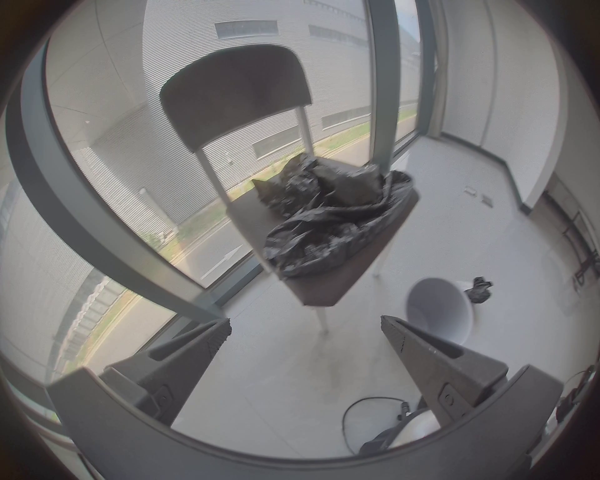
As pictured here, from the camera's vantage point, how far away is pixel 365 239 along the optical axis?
24.5cm

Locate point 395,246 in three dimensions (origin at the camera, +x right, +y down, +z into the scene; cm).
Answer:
(48.1, 3.0, 74.8)

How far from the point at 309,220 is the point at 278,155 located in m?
0.396

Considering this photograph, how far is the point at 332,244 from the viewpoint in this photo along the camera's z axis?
23.6 cm

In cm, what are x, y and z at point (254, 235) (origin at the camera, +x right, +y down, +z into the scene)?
(-9.0, -1.1, 31.4)

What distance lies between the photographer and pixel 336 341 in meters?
0.538

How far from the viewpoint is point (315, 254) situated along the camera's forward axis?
0.750ft

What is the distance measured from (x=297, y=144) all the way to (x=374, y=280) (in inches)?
24.95

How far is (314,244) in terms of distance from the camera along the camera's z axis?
241 millimetres

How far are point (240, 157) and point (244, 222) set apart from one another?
0.731 ft

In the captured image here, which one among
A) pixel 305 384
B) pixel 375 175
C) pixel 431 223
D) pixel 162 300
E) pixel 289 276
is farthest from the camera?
pixel 431 223

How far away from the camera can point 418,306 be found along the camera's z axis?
510mm

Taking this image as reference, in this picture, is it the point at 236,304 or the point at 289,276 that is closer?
the point at 289,276

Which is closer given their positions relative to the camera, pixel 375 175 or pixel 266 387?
pixel 375 175

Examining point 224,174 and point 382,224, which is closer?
point 382,224

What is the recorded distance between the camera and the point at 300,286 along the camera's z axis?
23.8 centimetres

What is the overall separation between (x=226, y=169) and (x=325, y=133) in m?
0.583

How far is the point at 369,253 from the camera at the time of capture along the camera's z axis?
0.254 meters

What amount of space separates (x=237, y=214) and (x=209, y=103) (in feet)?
0.880

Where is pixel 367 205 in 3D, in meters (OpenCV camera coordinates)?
(0.113, -0.059, 0.256)

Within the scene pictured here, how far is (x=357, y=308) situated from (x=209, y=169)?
0.693 meters

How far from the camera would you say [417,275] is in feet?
2.079

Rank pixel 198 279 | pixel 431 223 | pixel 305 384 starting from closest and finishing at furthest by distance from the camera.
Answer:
pixel 305 384 → pixel 198 279 → pixel 431 223
